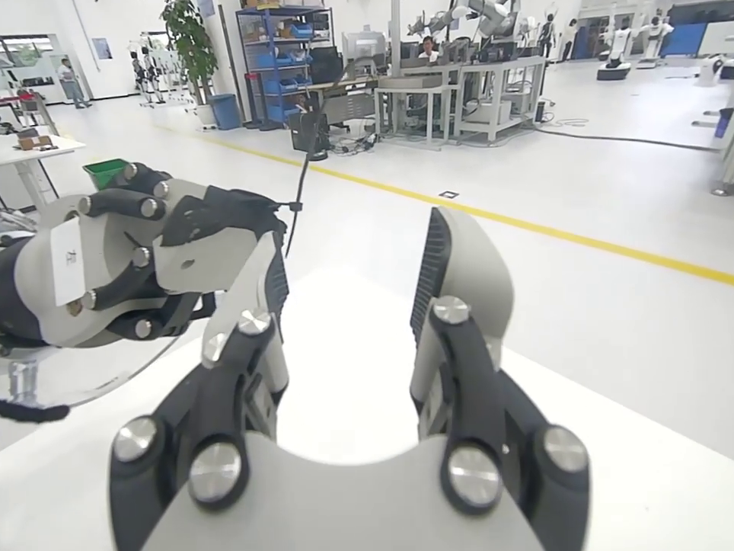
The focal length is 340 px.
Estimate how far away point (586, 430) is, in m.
0.37
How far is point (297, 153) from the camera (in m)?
3.95
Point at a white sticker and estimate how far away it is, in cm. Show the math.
Position in the image: (65, 238)
Endpoints: (64, 222), (71, 301)
Size in pixels = √((71 − 64)² + (301 − 222)²) = 79 px
Actual size ≈ 3.8 cm
Distance from the camera = focal length × actual size / size in pixels = 340 × 3.8 / 79 = 16.4 cm
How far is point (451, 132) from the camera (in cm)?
402.6
